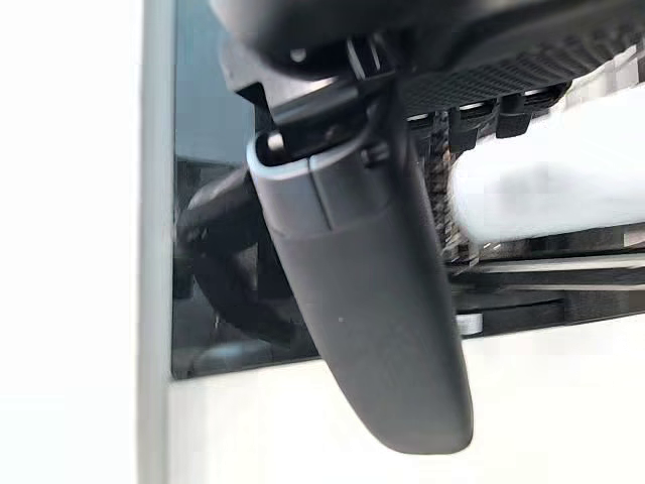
* **distance camera to the spot at (119, 204):** 11.7 cm
* **the spot at (396, 374)/the spot at (216, 83) closer to camera:** The spot at (396, 374)
* **camera-to-spot at (203, 385) distance:** 14.9 cm
* **nearer item, the spot at (359, 338) vs the spot at (60, 160):** The spot at (359, 338)
* **the spot at (58, 79) depth estimate:** 14.5 cm
* **distance between the spot at (359, 338) and the spot at (60, 160):** 14.0 cm
